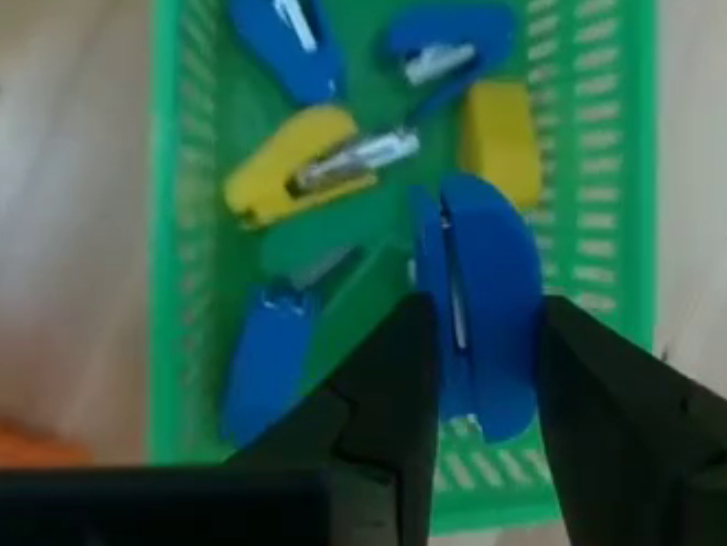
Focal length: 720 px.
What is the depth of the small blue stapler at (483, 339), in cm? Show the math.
True size ≈ 4.1 cm
Endpoints: (467, 173), (494, 441)
Apparent size = √((494 − 467)² + (441 − 173)²) = 269 px
Distance from the camera = focal length × true size / apparent size = 720 × 4.1 / 269 = 11.0 cm
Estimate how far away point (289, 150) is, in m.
0.185
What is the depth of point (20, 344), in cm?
18.5
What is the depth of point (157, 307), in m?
0.140
